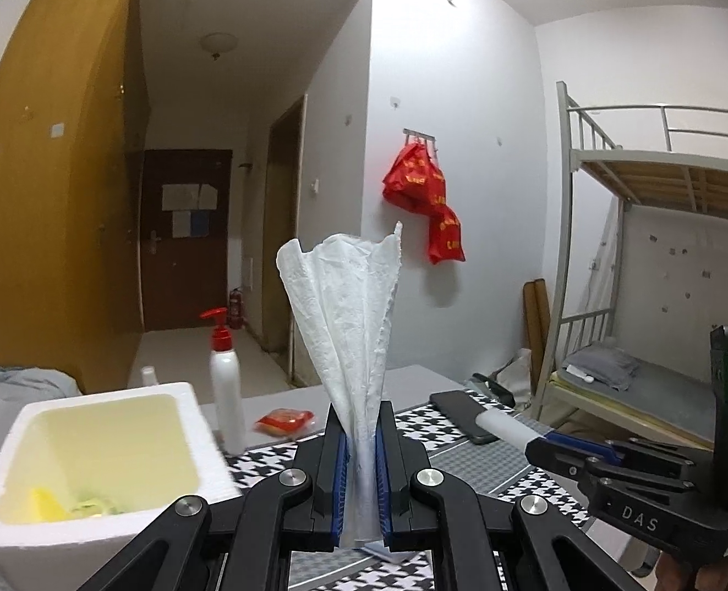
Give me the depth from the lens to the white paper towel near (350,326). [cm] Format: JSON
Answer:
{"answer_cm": 11.7}
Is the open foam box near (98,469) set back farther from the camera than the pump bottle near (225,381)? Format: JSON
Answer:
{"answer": false}
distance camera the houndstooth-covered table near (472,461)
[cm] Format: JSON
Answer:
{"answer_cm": 41.5}
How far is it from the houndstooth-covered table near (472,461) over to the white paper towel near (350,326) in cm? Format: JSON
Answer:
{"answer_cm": 40.1}
